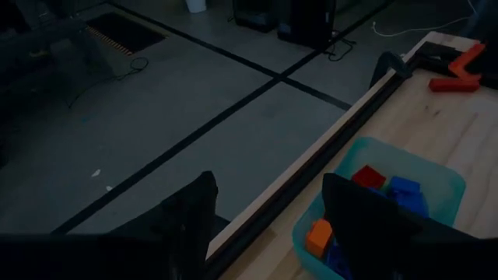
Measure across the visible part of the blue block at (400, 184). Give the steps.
Real size ≈ 3.4 cm
Edge pixels: (390, 183), (419, 186)
Size in pixels = sqrt((419 - 390)^2 + (186 - 183)^2) = 29 px
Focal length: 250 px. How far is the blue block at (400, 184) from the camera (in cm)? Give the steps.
Depth = focal length * real size / size in pixels = 250 * 3.4 / 29 = 29.3 cm
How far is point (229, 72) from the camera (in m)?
2.200
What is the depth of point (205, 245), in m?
0.089
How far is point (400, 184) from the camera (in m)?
0.317
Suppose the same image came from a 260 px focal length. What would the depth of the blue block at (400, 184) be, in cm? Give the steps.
Depth = focal length * real size / size in pixels = 260 * 3.4 / 29 = 30.5 cm
